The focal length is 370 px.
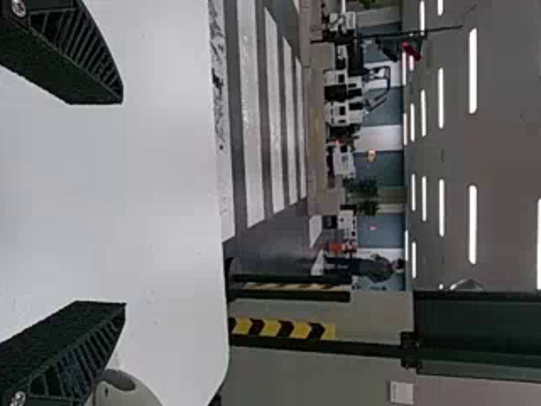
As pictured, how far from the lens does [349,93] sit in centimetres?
922.2

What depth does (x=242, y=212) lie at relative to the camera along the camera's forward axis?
3.041 meters

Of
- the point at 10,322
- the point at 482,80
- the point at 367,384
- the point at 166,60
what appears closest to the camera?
the point at 10,322

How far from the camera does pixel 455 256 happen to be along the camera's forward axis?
275.85 inches

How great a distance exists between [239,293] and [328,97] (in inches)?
296.42

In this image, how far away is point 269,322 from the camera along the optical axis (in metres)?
2.314

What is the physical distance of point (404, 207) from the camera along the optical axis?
10904 millimetres

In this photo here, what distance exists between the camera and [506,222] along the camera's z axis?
455.0 cm

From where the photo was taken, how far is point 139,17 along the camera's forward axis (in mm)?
403

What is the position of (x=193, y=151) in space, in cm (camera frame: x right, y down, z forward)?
(-11.0, -7.4, 52.2)

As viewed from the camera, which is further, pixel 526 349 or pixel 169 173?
pixel 526 349

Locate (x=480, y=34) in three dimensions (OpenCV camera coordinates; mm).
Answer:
(3048, -2444, 5354)

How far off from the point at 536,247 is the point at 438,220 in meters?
4.732

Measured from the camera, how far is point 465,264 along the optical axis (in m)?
6.337

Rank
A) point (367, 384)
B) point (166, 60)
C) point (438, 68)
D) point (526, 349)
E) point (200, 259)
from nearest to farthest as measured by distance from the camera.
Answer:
point (166, 60) < point (200, 259) < point (526, 349) < point (367, 384) < point (438, 68)

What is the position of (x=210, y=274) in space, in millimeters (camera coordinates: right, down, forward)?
(-94, 112, 569)

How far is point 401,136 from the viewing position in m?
10.989

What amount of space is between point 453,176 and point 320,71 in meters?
3.320

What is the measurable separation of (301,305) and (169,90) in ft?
8.047

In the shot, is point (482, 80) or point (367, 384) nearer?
point (367, 384)

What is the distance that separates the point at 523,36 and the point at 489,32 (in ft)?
3.691

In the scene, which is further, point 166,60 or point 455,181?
point 455,181

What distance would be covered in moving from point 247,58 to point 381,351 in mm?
2708
